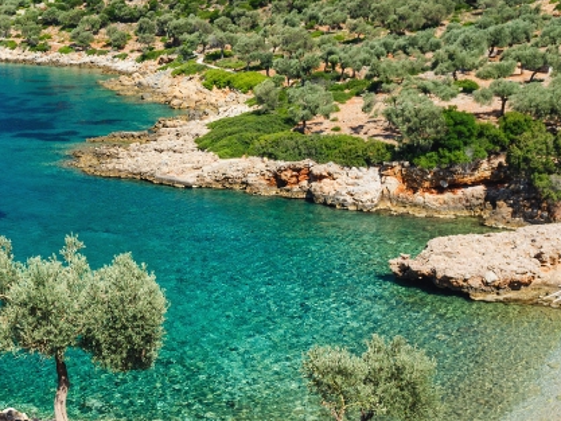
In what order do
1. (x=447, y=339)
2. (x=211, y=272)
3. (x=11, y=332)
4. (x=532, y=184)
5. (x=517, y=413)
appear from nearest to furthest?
(x=11, y=332) → (x=517, y=413) → (x=447, y=339) → (x=211, y=272) → (x=532, y=184)

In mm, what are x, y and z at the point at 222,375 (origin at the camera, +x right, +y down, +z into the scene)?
(-2657, 7582, 30760)

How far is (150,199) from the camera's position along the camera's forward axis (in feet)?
187

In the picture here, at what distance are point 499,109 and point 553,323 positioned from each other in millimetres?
32018

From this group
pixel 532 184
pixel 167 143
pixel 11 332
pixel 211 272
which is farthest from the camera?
pixel 167 143

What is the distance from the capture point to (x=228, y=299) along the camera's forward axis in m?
39.0

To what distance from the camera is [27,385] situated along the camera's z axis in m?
28.4

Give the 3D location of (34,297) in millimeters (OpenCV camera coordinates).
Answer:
(-7592, 2703, 20131)

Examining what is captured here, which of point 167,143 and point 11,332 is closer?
point 11,332

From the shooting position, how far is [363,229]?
52.9m

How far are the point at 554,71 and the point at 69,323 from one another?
6113 centimetres

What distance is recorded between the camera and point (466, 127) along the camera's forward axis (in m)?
56.4

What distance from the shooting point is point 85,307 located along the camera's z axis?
70.1 ft

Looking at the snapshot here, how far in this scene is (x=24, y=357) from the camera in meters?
30.3

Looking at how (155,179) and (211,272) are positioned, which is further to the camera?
(155,179)

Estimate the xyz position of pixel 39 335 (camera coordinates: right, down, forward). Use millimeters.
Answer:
(-7412, 3865, 20081)

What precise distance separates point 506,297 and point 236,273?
15.9 m

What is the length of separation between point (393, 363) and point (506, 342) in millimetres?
17331

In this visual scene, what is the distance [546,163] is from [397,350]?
36.2 metres

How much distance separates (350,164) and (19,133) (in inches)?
1603

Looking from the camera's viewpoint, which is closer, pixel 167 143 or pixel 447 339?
pixel 447 339

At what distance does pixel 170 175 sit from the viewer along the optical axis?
62100 mm

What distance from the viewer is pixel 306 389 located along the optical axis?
30.1 m
